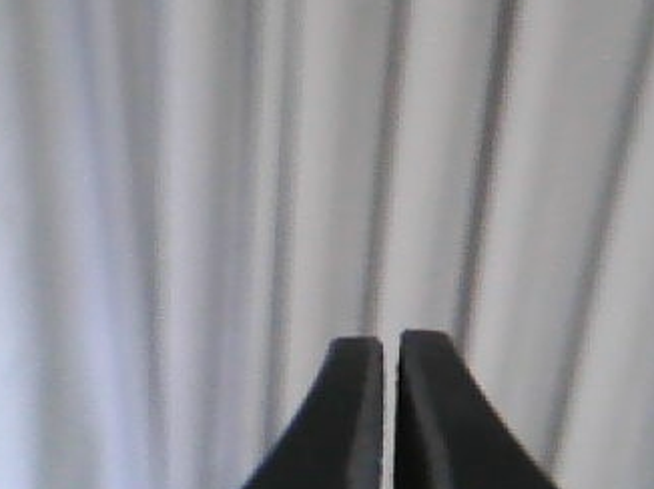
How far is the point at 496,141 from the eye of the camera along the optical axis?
40.14 inches

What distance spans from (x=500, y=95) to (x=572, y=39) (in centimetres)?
9.2

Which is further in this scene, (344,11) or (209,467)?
(209,467)

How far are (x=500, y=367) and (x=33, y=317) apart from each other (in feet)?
1.703

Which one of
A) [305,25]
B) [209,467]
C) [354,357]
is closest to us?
[354,357]

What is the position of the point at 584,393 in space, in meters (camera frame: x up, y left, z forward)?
(-0.174, -0.300, 1.161)

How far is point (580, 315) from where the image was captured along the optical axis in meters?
1.136

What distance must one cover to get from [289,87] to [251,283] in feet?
0.794

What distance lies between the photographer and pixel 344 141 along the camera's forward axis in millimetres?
1040

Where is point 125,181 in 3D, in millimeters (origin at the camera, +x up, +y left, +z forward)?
(67, 212, 1064)

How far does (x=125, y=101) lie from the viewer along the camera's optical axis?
1.027 m

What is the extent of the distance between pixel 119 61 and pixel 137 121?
2.79 inches

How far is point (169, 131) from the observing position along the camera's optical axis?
1.029 metres

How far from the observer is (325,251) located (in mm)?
1092

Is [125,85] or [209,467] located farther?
[209,467]

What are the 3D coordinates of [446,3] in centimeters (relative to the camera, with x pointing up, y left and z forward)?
(23.8, -11.8, 96.0)

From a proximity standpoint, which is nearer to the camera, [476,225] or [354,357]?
[354,357]

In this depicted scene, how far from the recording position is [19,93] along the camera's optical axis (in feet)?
3.152

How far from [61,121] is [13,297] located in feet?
0.595

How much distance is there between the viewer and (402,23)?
3.200 feet

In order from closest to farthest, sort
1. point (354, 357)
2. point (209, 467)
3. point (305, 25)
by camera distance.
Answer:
point (354, 357) → point (305, 25) → point (209, 467)

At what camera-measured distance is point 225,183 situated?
109.5 centimetres

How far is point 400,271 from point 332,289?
8.0cm
